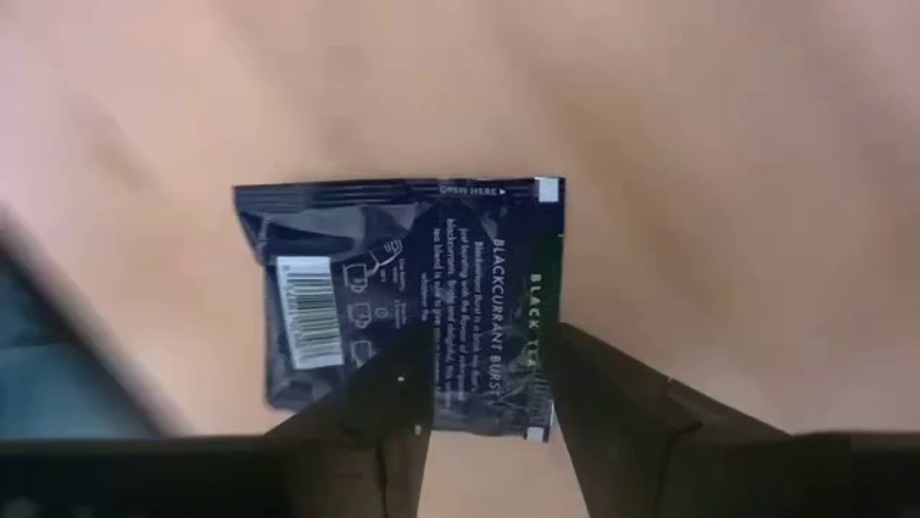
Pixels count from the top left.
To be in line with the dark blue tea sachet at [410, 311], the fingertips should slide 2.0 cm to the left.
